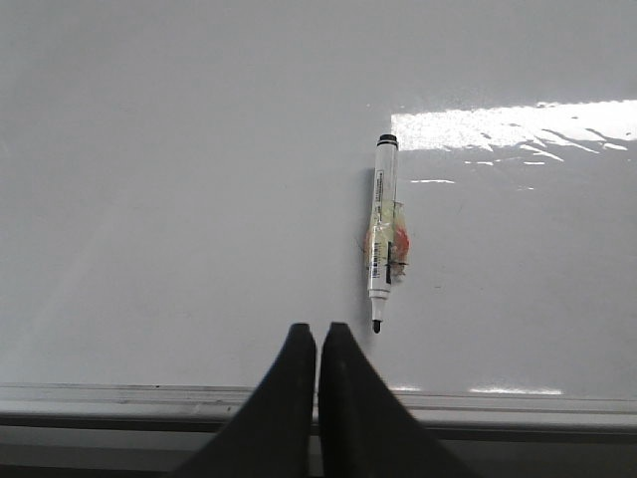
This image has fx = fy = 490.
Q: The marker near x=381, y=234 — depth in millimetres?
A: Approximately 322 mm.
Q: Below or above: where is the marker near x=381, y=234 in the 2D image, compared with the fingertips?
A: Above.
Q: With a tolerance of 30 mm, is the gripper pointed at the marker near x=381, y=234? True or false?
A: False.
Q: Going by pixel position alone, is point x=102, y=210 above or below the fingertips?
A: Above.
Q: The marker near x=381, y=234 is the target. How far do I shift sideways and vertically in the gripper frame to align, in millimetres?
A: Right by 44 mm and down by 51 mm.
